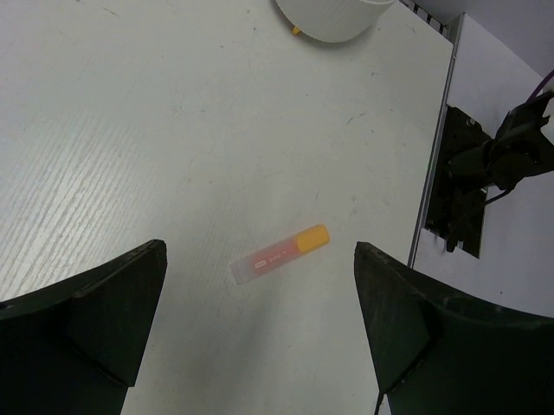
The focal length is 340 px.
Operator: Looking at the picture, what's the actual width of the orange-capped marker?
Robot: 24 millimetres
Operator: how long the orange-capped marker in real life
Robot: 117 millimetres
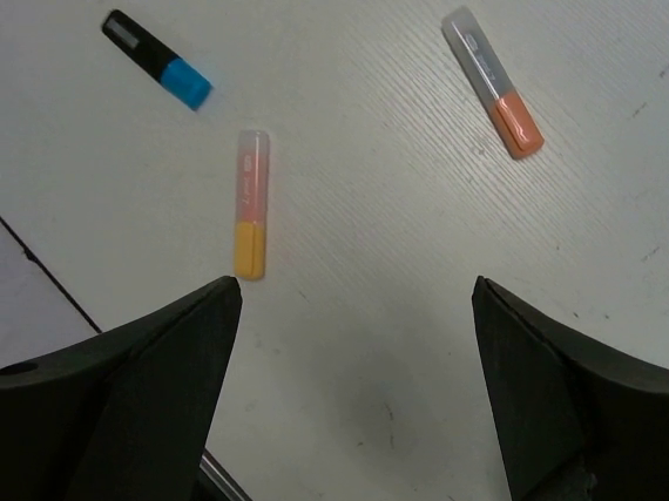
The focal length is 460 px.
Operator: Looking at the picture, what's the actual width of the pink-and-yellow marker located at (249, 218)?
Robot: 24 millimetres
Operator: how long the pink-and-yellow marker located at (249, 218) in real life
Robot: 117 millimetres
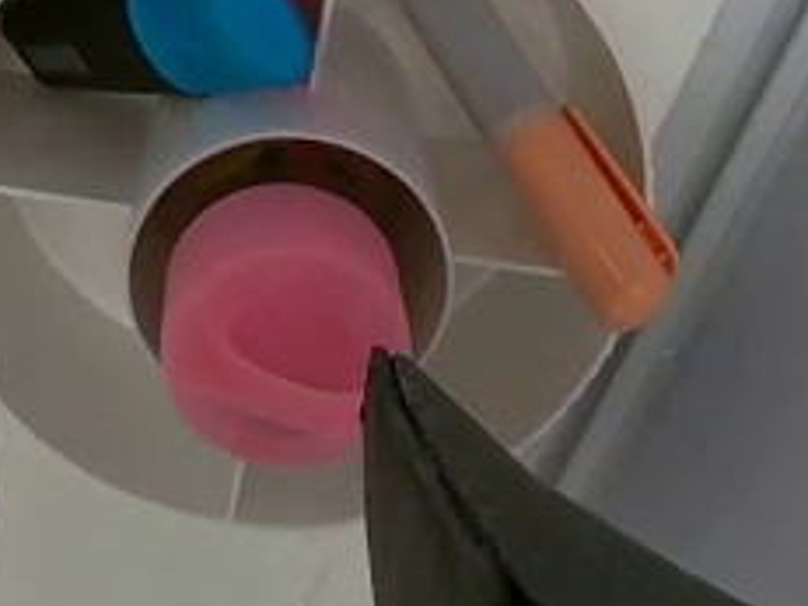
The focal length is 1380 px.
Operator: Looking at the picture, what's the actual width of the pink cylinder?
Robot: 42 millimetres
